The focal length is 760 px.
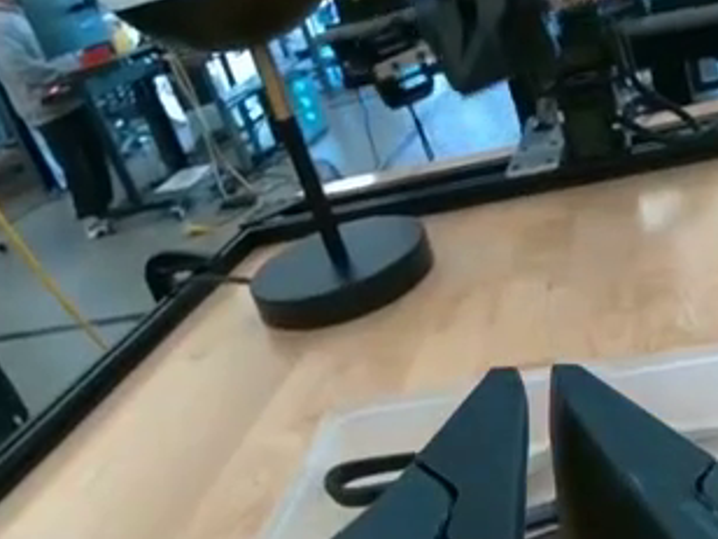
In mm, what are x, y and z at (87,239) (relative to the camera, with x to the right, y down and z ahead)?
(-1614, -186, 4793)

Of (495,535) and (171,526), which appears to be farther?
(171,526)

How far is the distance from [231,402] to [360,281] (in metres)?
0.132

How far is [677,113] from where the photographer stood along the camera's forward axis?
64.8cm

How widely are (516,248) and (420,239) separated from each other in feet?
0.261

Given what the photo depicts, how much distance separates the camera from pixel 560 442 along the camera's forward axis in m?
0.094

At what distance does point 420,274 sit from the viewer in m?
0.611

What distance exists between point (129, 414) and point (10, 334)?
3.333 m

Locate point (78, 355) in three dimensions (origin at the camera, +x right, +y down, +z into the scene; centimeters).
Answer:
(-107.3, 33.3, 309.2)

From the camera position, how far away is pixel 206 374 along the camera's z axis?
58.5 centimetres

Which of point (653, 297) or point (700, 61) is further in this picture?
point (700, 61)

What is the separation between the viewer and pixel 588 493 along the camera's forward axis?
0.082 metres

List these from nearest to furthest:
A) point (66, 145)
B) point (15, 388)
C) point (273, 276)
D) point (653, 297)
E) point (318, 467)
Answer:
point (318, 467) → point (653, 297) → point (273, 276) → point (15, 388) → point (66, 145)

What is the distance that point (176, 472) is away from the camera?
47.2cm

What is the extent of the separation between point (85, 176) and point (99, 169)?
0.280 feet

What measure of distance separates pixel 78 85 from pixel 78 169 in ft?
1.640

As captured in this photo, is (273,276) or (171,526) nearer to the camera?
(171,526)

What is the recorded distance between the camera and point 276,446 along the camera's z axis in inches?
18.10

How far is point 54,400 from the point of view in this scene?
1.953ft

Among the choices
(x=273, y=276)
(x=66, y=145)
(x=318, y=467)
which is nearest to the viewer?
(x=318, y=467)

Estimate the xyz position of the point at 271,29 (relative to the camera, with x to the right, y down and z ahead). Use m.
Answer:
(-0.059, -0.168, 0.538)

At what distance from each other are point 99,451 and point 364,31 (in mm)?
328

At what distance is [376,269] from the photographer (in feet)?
1.942
